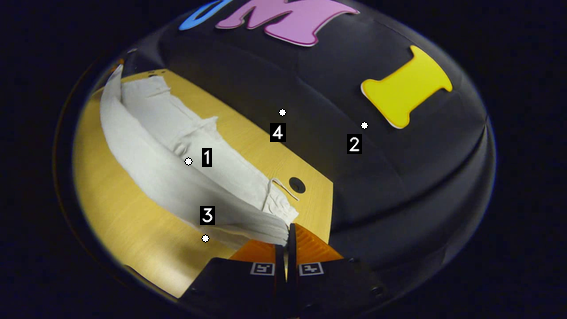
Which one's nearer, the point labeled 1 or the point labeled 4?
The point labeled 1
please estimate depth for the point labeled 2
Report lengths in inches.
12.8 in
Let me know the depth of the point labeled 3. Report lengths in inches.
6.5 in
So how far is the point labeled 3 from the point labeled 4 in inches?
15.6 in
